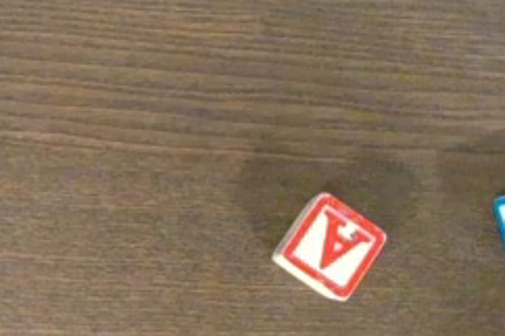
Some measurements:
Tell me how wide the red-faced cube near (x=332, y=245) is. A rough figure will do.
0.03 m

Depth of the red-faced cube near (x=332, y=245) from the viewer? A rough figure will do.
0.25 m

